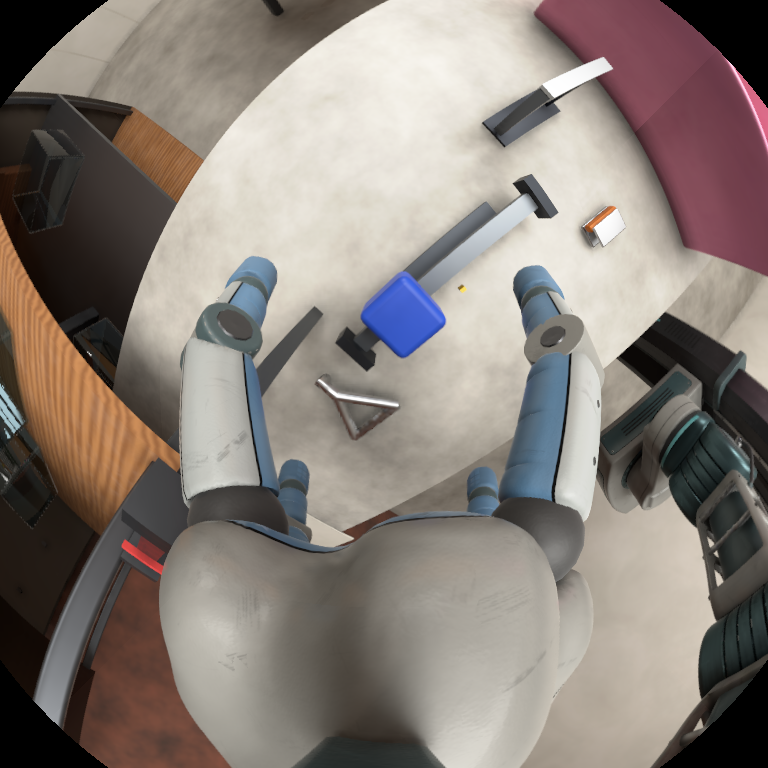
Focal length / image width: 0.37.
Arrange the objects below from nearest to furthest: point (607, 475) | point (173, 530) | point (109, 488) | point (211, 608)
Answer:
point (211, 608) < point (173, 530) < point (109, 488) < point (607, 475)

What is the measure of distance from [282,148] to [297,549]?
38.2cm

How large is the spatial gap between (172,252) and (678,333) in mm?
934

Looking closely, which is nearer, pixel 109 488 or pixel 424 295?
pixel 424 295

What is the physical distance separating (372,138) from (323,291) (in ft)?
0.66

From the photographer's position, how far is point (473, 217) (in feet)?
0.91

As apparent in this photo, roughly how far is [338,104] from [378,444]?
49.1cm

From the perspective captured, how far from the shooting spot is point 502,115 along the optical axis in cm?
20.5

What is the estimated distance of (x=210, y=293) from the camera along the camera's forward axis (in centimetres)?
33.7

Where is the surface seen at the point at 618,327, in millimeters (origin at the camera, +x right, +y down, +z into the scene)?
(367, -88, 333)

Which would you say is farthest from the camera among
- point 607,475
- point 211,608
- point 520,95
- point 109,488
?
point 607,475

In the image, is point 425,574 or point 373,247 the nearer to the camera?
point 425,574

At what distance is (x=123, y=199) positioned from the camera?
41.8 cm

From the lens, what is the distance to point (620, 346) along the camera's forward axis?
349mm

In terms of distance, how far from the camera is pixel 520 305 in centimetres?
10.9

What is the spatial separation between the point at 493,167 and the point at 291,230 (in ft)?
0.83

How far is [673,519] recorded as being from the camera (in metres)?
0.87

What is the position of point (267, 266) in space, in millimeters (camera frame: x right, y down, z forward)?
(-52, -53, 113)

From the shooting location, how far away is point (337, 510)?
566 mm

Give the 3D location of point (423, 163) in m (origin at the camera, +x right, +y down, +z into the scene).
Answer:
(0.045, -0.249, 0.253)

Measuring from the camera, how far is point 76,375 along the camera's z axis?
168 millimetres

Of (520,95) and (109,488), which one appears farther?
(109,488)

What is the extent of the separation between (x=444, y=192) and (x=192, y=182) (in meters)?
0.33
